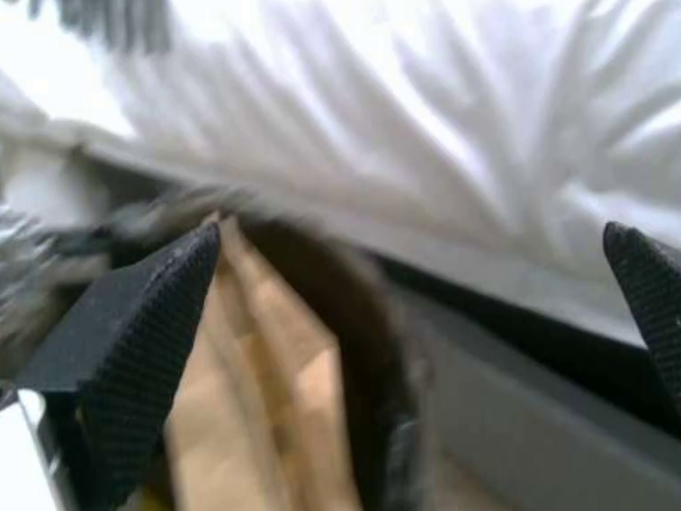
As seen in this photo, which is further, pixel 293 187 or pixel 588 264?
pixel 293 187

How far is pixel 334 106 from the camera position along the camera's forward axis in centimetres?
52.3

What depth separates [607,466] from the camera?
496mm

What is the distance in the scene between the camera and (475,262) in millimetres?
473

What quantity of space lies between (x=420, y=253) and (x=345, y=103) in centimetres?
15.9

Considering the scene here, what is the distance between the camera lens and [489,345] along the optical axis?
0.574 metres

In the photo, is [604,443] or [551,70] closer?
[551,70]

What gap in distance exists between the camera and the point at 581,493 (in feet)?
1.751

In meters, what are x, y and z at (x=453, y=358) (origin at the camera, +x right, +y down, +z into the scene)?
(0.159, 0.107, 0.604)

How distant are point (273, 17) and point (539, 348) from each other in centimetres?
45.1

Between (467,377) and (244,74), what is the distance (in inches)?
17.27

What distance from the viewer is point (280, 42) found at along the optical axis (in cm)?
55.3

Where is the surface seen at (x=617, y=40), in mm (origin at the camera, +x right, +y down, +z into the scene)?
(212, -123, 314)

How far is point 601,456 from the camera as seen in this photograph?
0.496 m

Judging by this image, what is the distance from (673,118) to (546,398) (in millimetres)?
307

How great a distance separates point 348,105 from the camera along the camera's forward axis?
508mm

